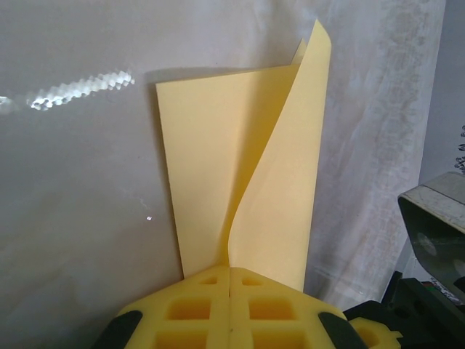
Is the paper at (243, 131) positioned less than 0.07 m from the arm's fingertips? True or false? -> True.
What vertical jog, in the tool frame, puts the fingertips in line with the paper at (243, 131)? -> Up 0.046 m.
